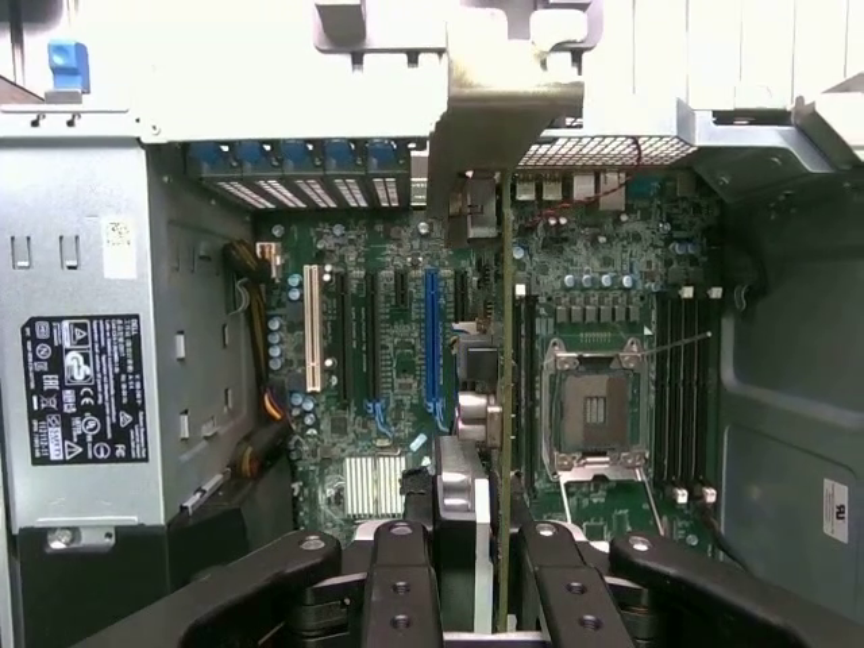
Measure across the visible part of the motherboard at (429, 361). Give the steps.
Real span ≈ 31.6 cm
Edges: (269, 361), (714, 361)
Span in the image = 714 - 269 = 445 px
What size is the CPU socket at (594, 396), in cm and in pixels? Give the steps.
Real span ≈ 8.6 cm
Edges: (594, 351), (594, 473)
Span in the image = 473 - 351 = 122 px
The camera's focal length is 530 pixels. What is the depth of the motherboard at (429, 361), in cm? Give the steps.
Distance from the camera = focal length · real span / span in the image = 530 · 31.6 / 445 = 37.6 cm
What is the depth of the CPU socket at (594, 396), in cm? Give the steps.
Distance from the camera = focal length · real span / span in the image = 530 · 8.6 / 122 = 37.4 cm
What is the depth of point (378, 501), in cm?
37.4
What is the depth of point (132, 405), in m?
0.23
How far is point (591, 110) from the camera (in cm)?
22.1
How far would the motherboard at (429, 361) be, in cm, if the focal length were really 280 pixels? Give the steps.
Distance from the camera = focal length · real span / span in the image = 280 · 31.6 / 445 = 19.9 cm
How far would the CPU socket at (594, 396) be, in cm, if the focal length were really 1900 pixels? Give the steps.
Distance from the camera = focal length · real span / span in the image = 1900 · 8.6 / 122 = 133.9 cm
